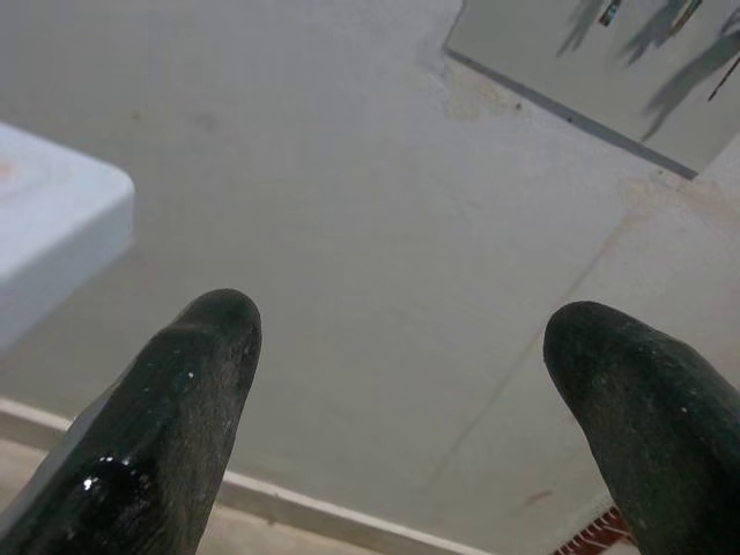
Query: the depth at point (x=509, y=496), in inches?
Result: About 32.8 inches.
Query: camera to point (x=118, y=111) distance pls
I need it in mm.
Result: Looks like 514 millimeters.
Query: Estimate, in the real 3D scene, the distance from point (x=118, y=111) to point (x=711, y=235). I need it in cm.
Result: 69.5 centimeters
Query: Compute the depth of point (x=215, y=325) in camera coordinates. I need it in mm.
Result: About 82 millimeters from the camera.
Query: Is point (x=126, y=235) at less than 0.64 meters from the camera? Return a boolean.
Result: True
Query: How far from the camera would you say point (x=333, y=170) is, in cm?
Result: Maybe 53.3 centimeters.
